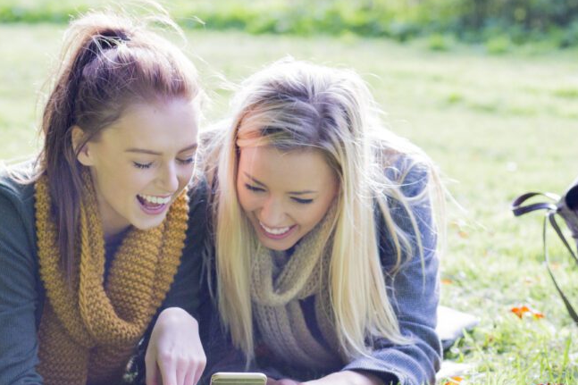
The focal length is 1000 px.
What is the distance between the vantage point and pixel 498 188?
5.08 meters

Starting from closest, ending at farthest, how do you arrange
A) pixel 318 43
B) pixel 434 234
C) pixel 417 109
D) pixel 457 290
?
1. pixel 434 234
2. pixel 457 290
3. pixel 417 109
4. pixel 318 43

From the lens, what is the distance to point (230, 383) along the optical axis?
2171 mm

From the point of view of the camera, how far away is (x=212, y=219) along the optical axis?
2.81 m

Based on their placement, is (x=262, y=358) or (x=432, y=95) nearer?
(x=262, y=358)

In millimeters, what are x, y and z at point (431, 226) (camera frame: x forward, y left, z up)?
(2870, -412, -98)

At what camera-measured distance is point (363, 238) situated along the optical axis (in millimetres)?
2703

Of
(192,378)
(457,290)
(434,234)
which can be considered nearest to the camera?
(192,378)

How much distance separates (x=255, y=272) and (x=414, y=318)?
463 millimetres

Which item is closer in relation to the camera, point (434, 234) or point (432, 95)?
point (434, 234)

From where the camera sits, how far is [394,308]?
2.81 meters

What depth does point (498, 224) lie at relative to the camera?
14.6 ft

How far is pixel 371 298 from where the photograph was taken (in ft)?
9.02

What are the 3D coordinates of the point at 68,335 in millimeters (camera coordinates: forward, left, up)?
(2643, 574, -373)

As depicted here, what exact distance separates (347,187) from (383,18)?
8.00 metres

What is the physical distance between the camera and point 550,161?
5.64 metres

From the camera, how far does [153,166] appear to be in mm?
2451

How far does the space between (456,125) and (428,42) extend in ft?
10.6

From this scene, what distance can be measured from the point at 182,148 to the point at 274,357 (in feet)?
2.55

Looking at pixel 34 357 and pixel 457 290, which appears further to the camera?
pixel 457 290

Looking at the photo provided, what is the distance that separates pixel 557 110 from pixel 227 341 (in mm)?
4625

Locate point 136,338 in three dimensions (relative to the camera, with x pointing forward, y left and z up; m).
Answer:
(2.68, 0.40, -0.39)

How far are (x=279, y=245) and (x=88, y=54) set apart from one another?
2.27 ft
